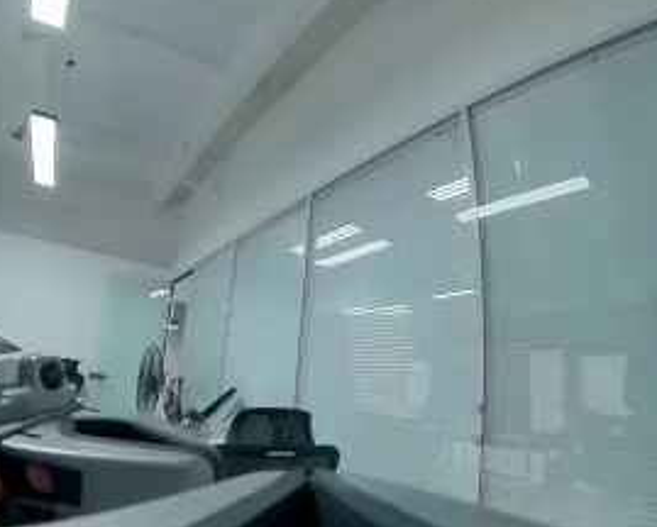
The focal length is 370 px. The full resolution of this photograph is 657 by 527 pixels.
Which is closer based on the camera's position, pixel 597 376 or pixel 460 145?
pixel 597 376

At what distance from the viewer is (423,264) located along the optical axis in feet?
4.982

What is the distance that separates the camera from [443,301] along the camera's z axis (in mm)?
1392

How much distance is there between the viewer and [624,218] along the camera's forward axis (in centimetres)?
93.5

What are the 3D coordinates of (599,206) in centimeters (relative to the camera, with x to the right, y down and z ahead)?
(84.4, -19.2, 100.4)

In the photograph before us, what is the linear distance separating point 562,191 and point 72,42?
3.286 metres

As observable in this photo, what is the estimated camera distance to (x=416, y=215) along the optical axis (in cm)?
162.0

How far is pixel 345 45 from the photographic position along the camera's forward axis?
8.103 ft

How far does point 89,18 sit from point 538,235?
3097 mm

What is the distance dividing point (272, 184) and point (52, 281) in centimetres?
305.9

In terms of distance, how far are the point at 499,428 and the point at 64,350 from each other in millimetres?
4476

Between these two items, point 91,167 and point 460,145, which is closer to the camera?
point 460,145

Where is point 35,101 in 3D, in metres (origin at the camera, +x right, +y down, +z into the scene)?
(-2.675, -1.549, 2.748)

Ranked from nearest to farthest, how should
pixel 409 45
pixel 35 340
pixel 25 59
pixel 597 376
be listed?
pixel 597 376 < pixel 409 45 < pixel 25 59 < pixel 35 340

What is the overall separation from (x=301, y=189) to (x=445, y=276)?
1.347m

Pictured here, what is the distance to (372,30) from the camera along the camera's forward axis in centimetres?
224.1

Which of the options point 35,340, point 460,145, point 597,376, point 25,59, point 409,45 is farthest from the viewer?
point 35,340

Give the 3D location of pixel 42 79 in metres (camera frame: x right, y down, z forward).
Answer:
(-2.416, -1.624, 2.534)

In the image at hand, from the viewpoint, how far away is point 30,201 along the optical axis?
3.769 meters

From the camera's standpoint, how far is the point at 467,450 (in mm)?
1129

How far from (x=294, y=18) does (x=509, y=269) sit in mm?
2073

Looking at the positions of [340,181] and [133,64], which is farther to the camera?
[133,64]

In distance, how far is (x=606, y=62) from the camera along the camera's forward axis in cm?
104.5
